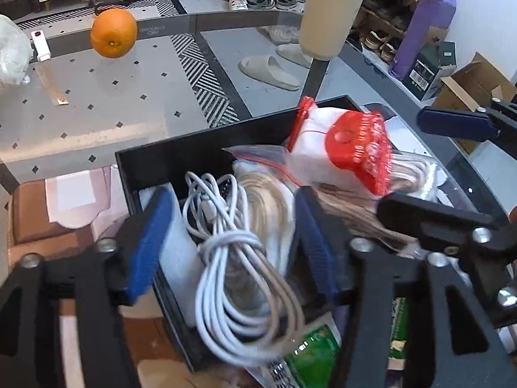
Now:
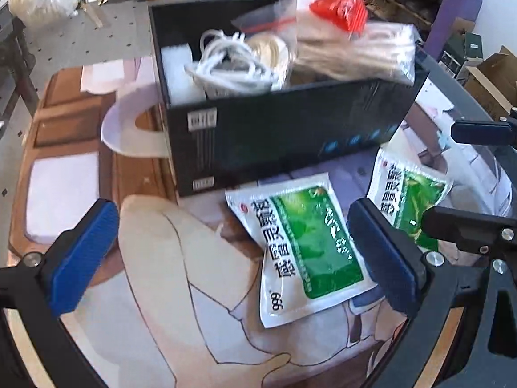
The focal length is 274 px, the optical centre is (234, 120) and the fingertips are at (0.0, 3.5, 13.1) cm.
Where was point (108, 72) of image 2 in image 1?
[75, 190]
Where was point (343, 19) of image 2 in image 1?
[370, 175]
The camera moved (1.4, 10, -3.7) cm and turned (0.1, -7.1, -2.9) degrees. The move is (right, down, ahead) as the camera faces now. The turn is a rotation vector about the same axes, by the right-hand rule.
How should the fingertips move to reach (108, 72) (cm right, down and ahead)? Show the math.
In image 1: (75, 190)
Lens distortion: too large to triangulate
Depth by eye ≈ 24.5 cm
Right of the camera ≈ -12.4 cm
Down from the camera ≈ -4.7 cm
Offset = (right, down, depth) − fingertips = (-12.4, -4.7, 24.5) − (0.0, 3.5, 13.1) = (-12.4, -8.2, 11.4) cm
Is that point where the fingertips would close? no
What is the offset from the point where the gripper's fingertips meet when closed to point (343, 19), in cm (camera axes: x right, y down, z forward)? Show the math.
In image 1: (370, 175)
Lens distortion: too large to triangulate
Depth by eye ≈ 15.9 cm
Right of the camera ≈ 7.1 cm
Down from the camera ≈ -6.6 cm
Offset = (right, down, depth) − fingertips = (7.1, -6.6, 15.9) − (0.0, 3.5, 13.1) = (7.1, -10.1, 2.8) cm
Is that point where the fingertips would close? no
